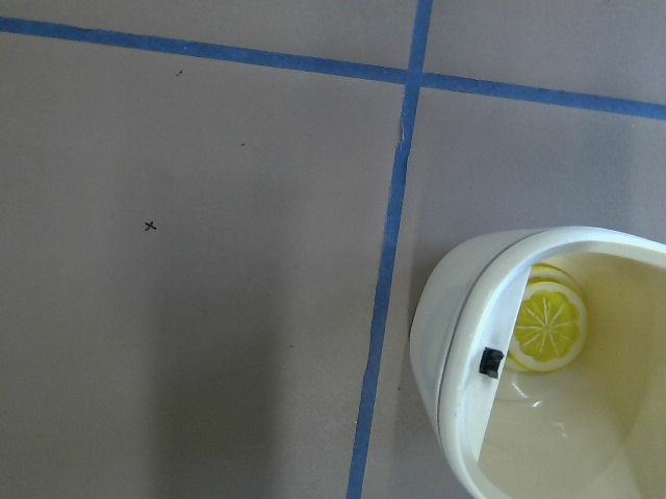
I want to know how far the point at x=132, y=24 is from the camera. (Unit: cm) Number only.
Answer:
32.9
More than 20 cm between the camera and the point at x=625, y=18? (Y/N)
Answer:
Y
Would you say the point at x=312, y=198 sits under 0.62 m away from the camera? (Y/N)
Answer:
Y
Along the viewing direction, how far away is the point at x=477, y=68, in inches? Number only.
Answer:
13.0
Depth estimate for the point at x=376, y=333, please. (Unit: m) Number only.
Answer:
0.341
